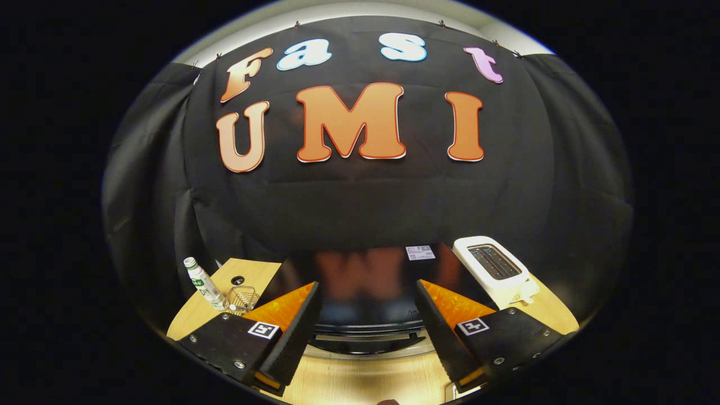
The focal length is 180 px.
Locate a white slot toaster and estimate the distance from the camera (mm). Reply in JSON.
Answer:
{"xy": [494, 269], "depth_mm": 261}

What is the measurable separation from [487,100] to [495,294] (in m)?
0.724

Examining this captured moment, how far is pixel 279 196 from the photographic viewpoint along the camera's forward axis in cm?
58.3

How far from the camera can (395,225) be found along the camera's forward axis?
61.2 centimetres

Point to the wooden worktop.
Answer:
(360, 382)

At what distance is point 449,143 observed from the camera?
1.712ft

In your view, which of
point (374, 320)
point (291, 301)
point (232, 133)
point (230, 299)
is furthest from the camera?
point (232, 133)

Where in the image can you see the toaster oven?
(365, 292)

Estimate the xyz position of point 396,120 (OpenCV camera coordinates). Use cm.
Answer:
(9.5, -31.3, 49.6)

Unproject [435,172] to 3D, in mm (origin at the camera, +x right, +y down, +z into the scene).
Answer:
(226, -139, 555)

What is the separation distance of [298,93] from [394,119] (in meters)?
0.333

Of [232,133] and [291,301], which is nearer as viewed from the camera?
[291,301]

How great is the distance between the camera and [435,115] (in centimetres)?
49.0

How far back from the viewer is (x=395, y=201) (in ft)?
1.921

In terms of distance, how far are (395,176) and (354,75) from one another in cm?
42.4

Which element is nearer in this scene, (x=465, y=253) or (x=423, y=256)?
(x=423, y=256)

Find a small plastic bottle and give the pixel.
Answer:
(203, 284)

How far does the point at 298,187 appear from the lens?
571 mm

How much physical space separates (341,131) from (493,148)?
53.7 cm

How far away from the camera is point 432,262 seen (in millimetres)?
253

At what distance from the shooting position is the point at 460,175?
0.556 m

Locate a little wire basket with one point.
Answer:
(243, 298)
